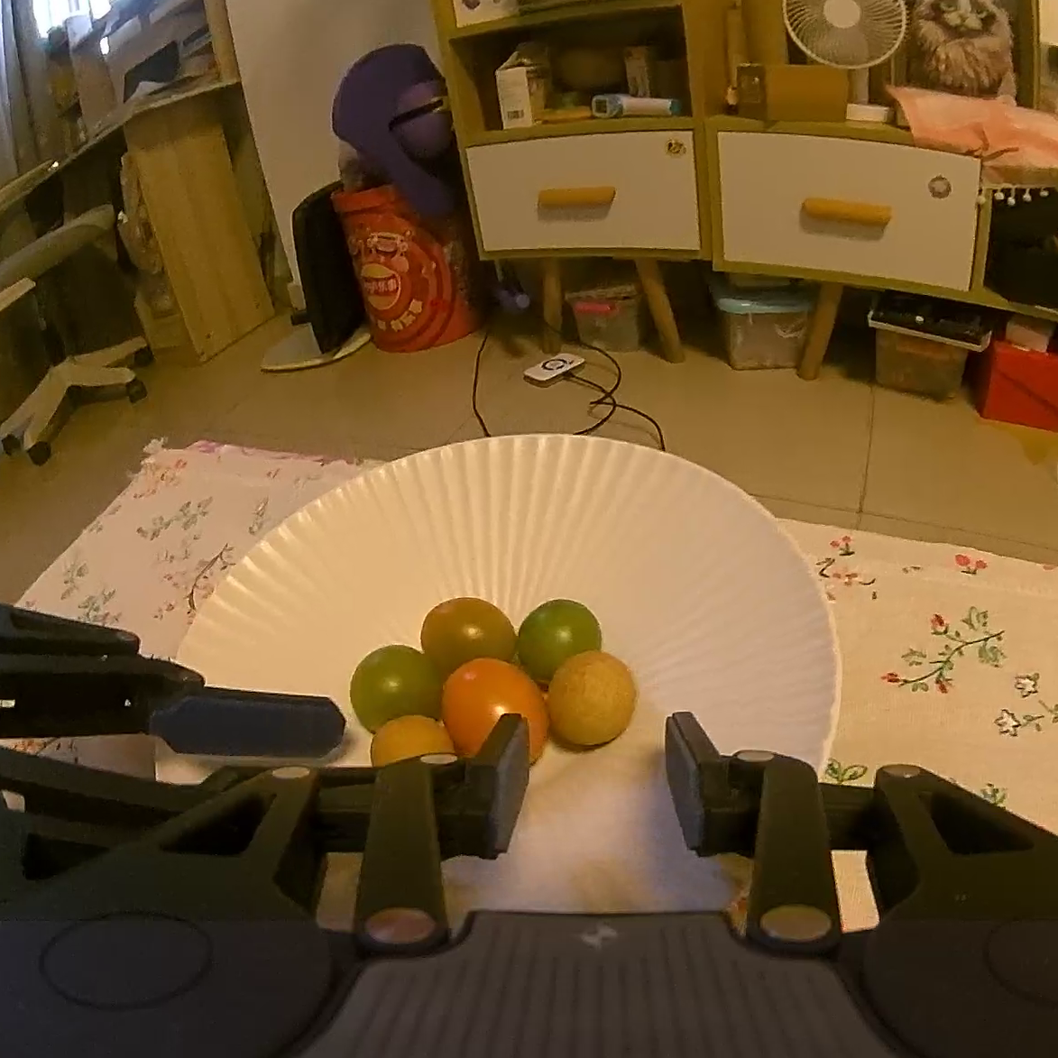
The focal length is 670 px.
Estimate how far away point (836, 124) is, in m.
0.697
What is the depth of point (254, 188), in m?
1.400
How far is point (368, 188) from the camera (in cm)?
106.2
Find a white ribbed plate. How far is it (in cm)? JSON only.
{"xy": [694, 582], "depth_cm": 22.0}
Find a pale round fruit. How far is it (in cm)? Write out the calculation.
Position in the image: (593, 692)
Opposite edges: (583, 653), (600, 745)
Apparent size = √((600 - 583)² + (745 - 653)²) = 94 px
Real size ≈ 2.8 cm
Depth = focal length · real size / apparent size = 670 · 2.8 / 94 = 20.0 cm
